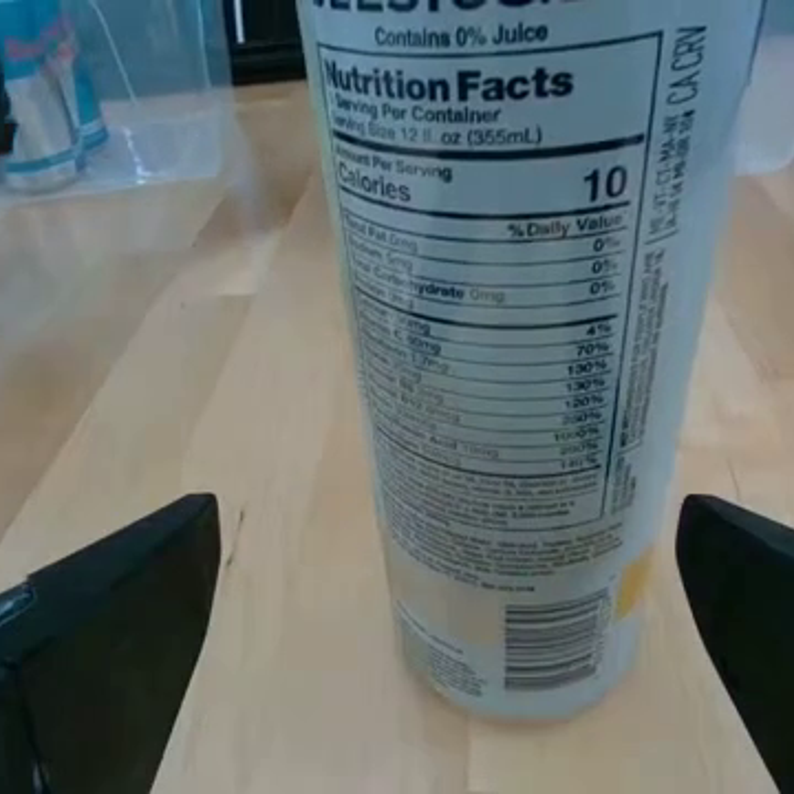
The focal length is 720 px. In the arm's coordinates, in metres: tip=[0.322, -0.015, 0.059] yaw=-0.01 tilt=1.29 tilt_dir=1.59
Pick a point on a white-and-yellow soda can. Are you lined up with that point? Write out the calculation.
White-and-yellow soda can: at (510, 378)
Spot straight below the gripper: (446, 762)
Offset right in the image ≈ 0.013 m
Offset up in the image ≈ 0.005 m
Image right, in the arm's axes = (cos(yaw), sin(yaw)) = (cos(-0.01), sin(-0.01)) = (1.000, -0.010)
Image up, in the arm's axes = (-sin(yaw), cos(yaw)) = (0.010, 1.000)
Move = offset right × image right + offset up × image up = 0.013 × (1.000, -0.010) + 0.005 × (0.010, 1.000) = (0.013, 0.005) m
Target = tip + move = (0.322, -0.015) + (0.013, 0.005) = (0.335, -0.010) m
Length of the move = √(0.013² + 0.005²) = 0.014 m
Lined up (within 0.02 m)? 0.014 < 0.02, so yes
